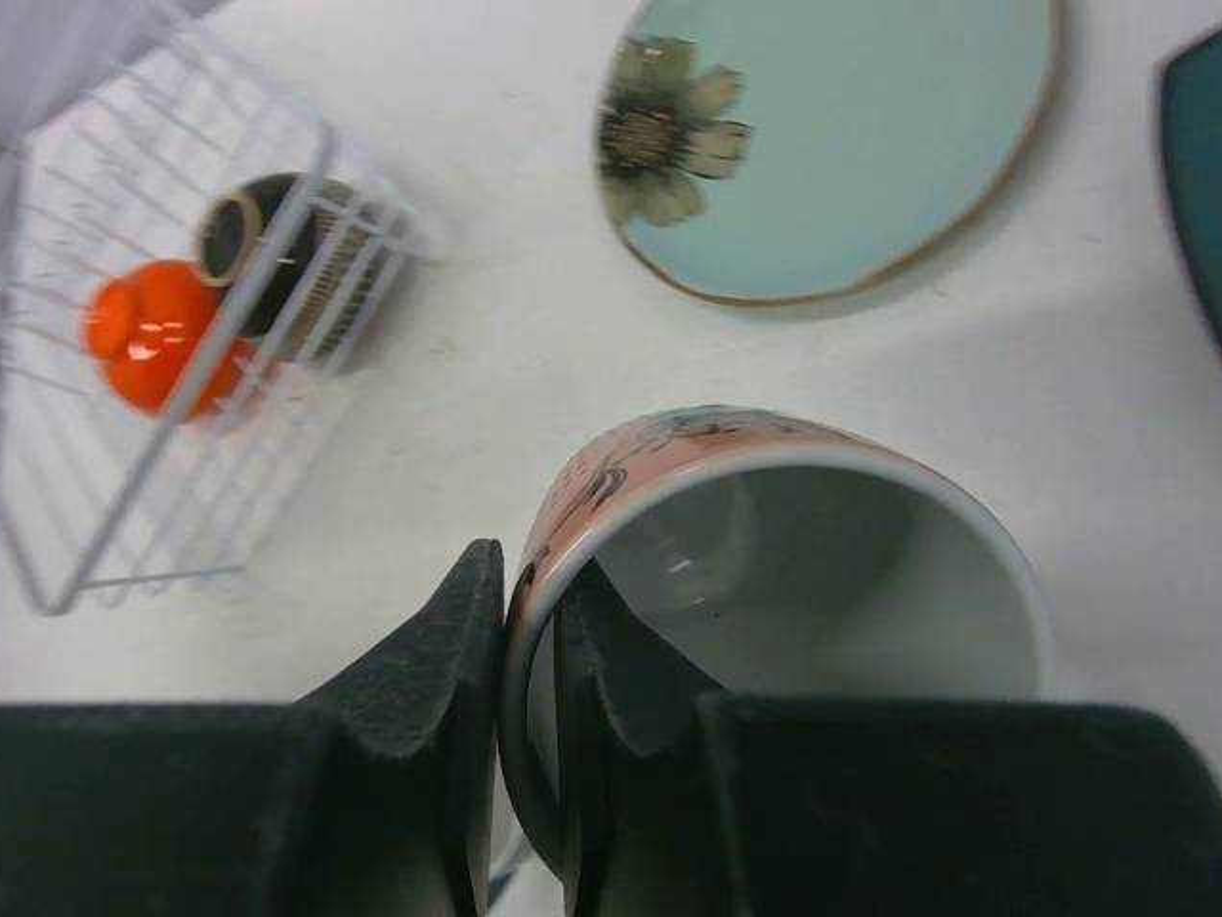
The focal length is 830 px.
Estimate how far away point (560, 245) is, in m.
0.439
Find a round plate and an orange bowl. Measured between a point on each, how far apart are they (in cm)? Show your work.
Round plate: pixel (818, 123), depth ≈ 36.7 cm
Orange bowl: pixel (149, 314), depth ≈ 49.9 cm
Difference across the image ≈ 36.6 cm
Depth difference = 49.9 - 36.7 = 13.2 cm
Distance = √(difference across the image² + depth difference²) = √(36.6² + 13.2²) = 38.9 cm
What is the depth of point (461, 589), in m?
0.116
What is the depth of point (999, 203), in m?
0.325
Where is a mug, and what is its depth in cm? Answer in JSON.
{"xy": [818, 568], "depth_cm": 17.7}
